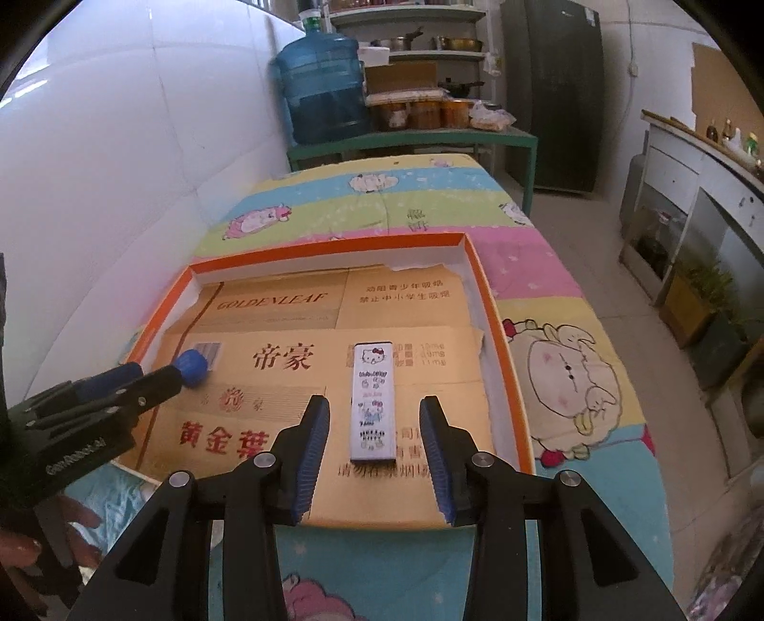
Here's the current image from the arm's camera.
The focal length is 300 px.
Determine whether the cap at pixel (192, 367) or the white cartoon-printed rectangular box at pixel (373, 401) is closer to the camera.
white cartoon-printed rectangular box

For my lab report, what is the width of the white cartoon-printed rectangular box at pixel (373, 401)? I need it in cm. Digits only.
2.6

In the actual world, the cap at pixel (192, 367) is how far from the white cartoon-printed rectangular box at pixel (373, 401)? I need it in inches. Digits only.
5.7

